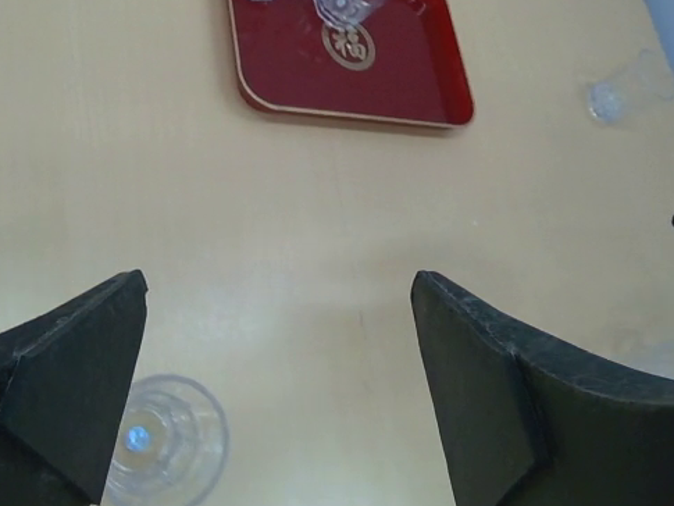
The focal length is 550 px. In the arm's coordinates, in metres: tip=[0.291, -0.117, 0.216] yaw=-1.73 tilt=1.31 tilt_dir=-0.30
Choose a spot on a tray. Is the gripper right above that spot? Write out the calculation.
Tray: at (389, 70)
Spot straight below the gripper: (127, 368)
Error right in the picture ~ 0.201 m
Error up in the picture ~ 0.273 m
Picture right, in the arm's axes = (cos(yaw), sin(yaw)) = (cos(-1.73), sin(-1.73)) = (-0.159, -0.987)
Picture up, in the arm's axes = (-sin(yaw), cos(yaw)) = (0.987, -0.159)
Move = error right * picture right + error up * picture up = 0.201 * (-0.159, -0.987) + 0.273 * (0.987, -0.159) = (0.237, -0.242) m
Goal = tip + move = (0.291, -0.117) + (0.237, -0.242) = (0.528, -0.359) m
Length of the move = sqrt(0.237**2 + (-0.242)**2) = 0.339 m
Lined up (within 0.02 m)? 0.339 >= 0.02, so no
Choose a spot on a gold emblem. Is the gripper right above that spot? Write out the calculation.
Gold emblem: at (349, 47)
Spot straight below the gripper: (127, 368)
Error right in the picture ~ 0.159 m
Error up in the picture ~ 0.283 m
Picture right, in the arm's axes = (cos(yaw), sin(yaw)) = (cos(-1.73), sin(-1.73)) = (-0.159, -0.987)
Picture up, in the arm's axes = (-sin(yaw), cos(yaw)) = (0.987, -0.159)
Move = error right * picture right + error up * picture up = 0.159 * (-0.159, -0.987) + 0.283 * (0.987, -0.159) = (0.254, -0.202) m
Goal = tip + move = (0.291, -0.117) + (0.254, -0.202) = (0.545, -0.319) m
Length of the move = sqrt(0.254**2 + (-0.202)**2) = 0.325 m
Lined up (within 0.02 m)? 0.325 >= 0.02, so no
